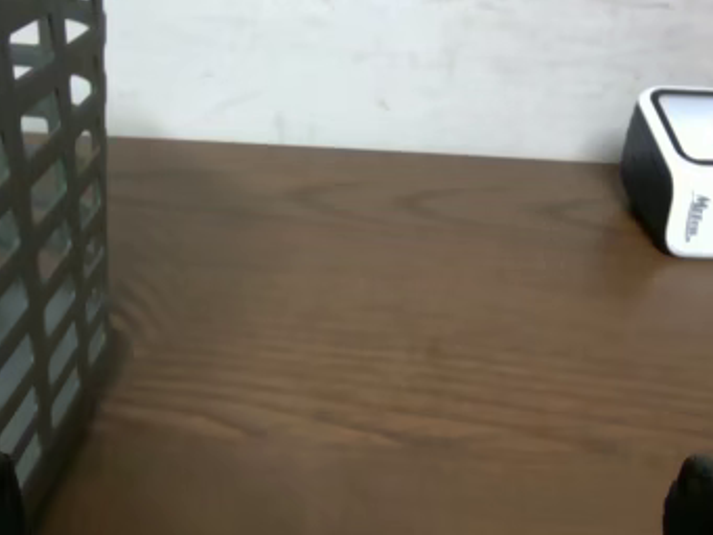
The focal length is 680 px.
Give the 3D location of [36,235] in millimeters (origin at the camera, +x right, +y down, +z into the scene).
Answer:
(-101, -10, 210)

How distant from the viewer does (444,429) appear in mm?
330

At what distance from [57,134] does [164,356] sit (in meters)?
0.170

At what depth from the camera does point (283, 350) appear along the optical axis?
0.372 m

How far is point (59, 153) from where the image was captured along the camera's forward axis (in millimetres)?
221

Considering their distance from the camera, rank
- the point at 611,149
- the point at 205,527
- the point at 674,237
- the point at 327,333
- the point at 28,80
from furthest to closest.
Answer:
1. the point at 611,149
2. the point at 674,237
3. the point at 327,333
4. the point at 205,527
5. the point at 28,80

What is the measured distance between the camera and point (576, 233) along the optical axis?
1.647 ft

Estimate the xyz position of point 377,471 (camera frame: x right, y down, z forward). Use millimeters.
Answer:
(9, 91, 307)

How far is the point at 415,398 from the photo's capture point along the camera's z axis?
347mm

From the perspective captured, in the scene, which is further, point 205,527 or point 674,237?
point 674,237

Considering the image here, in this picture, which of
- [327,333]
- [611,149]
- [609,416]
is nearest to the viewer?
[609,416]

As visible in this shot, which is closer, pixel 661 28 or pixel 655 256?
pixel 655 256

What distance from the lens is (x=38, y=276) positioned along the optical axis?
0.718ft

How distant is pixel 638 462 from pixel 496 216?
0.237 m

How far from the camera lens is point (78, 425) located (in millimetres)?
298

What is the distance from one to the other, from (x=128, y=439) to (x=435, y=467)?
0.142 metres

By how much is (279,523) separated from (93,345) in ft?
0.364

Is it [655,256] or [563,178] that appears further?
[563,178]

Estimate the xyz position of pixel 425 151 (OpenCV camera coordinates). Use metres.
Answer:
(0.062, -0.106, 0.620)

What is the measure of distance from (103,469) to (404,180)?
344 millimetres

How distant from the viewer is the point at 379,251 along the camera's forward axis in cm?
46.5

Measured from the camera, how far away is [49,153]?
0.213 meters
